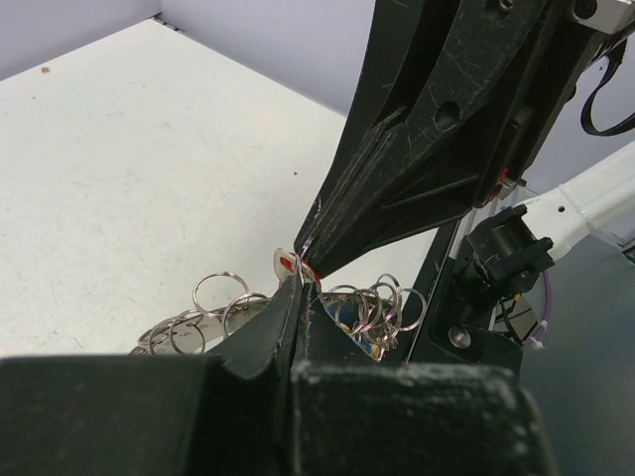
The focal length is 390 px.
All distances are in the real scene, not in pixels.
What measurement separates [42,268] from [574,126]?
0.780m

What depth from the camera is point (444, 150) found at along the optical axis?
153mm

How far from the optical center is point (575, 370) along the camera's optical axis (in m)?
0.509

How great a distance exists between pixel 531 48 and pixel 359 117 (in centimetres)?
5.9

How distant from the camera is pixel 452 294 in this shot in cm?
52.9

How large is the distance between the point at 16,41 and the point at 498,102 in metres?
0.762

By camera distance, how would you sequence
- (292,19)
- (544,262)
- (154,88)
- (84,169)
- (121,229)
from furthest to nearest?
(292,19)
(154,88)
(84,169)
(121,229)
(544,262)

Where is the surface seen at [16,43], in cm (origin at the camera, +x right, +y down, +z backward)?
(-47.1, -31.4, -60.8)

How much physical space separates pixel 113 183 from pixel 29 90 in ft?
0.787

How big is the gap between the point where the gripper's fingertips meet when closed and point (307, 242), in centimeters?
2.2

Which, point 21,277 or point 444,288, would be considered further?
point 444,288

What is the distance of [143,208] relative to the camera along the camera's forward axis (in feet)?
1.690

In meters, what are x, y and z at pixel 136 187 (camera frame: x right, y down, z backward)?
(-0.245, -0.075, -0.532)

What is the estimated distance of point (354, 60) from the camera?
2.326ft

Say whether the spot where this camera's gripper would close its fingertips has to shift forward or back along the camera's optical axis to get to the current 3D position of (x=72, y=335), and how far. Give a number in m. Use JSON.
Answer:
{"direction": "forward", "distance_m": 0.255}

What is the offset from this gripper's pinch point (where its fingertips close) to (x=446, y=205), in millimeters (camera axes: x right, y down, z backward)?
(63, -33, -22)

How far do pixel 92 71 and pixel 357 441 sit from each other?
0.793 m

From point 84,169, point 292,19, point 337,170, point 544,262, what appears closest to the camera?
point 337,170

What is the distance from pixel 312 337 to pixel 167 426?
60mm

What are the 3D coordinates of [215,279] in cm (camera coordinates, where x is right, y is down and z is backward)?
(-12.2, 4.5, -47.8)

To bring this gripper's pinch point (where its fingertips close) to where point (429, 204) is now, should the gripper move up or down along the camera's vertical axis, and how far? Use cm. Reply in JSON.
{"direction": "up", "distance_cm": 3.3}

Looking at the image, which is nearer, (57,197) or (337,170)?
(337,170)

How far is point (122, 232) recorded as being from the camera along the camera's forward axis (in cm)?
48.7

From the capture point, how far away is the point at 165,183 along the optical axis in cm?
54.6

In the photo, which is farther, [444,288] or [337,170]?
[444,288]

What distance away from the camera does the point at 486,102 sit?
133 mm

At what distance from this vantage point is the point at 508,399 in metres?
0.032
